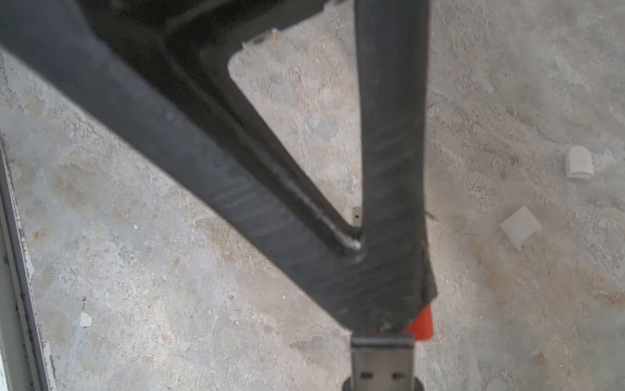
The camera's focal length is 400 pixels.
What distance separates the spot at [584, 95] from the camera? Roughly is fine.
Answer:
0.27 m.
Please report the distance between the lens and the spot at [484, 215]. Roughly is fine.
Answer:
0.24 m.
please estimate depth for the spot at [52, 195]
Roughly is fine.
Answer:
0.28 m.
